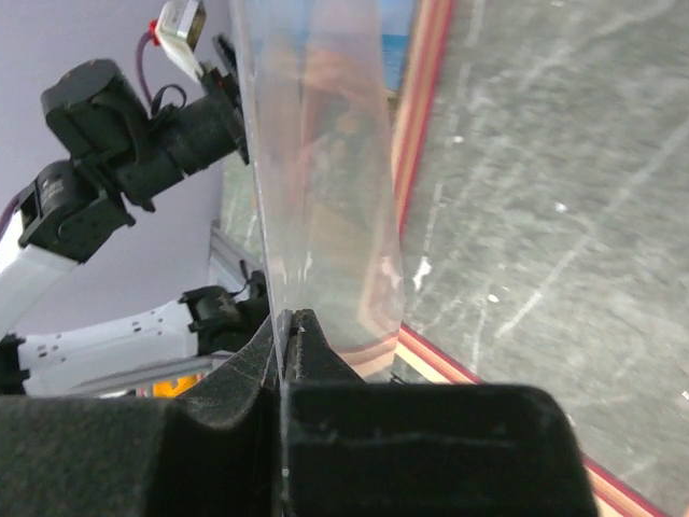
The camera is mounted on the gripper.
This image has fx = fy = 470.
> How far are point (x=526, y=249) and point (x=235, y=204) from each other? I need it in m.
0.562
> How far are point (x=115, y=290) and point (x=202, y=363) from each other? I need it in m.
0.293
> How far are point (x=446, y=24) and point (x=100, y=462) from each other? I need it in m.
0.461
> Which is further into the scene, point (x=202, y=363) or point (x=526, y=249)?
point (x=202, y=363)
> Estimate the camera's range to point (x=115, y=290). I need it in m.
0.831
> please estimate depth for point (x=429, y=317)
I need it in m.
0.468
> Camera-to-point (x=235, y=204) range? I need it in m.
0.818
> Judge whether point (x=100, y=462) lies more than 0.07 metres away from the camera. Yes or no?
no
